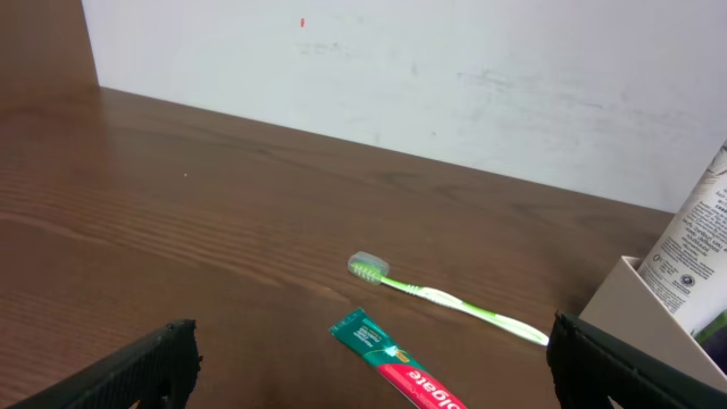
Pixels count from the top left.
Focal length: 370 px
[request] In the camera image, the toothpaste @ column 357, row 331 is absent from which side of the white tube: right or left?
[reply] Right
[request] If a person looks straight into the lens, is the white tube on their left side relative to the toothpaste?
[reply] Yes
